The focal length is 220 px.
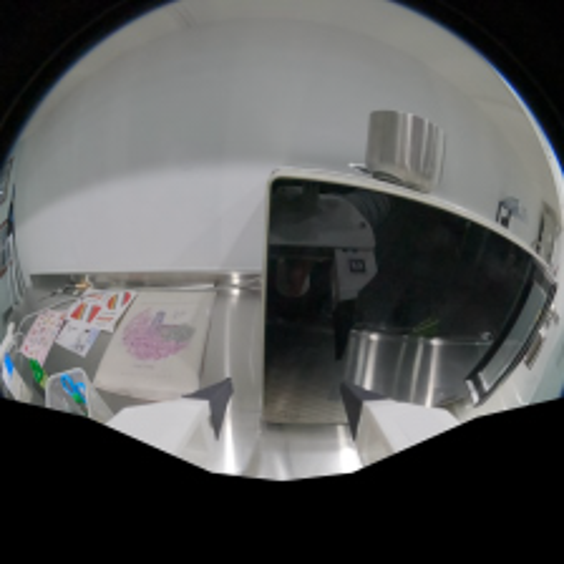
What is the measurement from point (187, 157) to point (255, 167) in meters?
0.151

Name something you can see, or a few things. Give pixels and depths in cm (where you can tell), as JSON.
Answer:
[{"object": "metal cylinder", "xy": [406, 144], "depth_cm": 10.2}, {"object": "steel counter", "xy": [232, 378]}, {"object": "pale wall", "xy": [190, 164], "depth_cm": 38.9}, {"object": "microwave", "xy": [404, 295]}, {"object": "blue-green packet", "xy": [69, 391]}]

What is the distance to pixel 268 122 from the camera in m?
0.358

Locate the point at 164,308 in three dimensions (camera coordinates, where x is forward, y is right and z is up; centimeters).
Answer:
(44.4, -26.3, -5.6)

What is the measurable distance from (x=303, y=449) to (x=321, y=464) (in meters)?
0.033

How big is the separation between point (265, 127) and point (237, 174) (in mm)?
120

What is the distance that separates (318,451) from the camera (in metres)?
0.221

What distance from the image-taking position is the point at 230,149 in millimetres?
383

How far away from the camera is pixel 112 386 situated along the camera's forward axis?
0.254m

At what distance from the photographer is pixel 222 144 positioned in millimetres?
375

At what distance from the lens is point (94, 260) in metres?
0.468

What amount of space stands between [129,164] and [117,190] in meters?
0.073

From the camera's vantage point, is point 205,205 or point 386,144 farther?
point 205,205

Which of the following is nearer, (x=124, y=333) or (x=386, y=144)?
(x=386, y=144)

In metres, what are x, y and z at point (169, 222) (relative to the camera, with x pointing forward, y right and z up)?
(0.451, -0.260, 0.141)

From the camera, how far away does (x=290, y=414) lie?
0.226 metres

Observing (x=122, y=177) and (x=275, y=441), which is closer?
(x=275, y=441)

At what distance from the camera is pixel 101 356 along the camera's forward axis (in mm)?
299
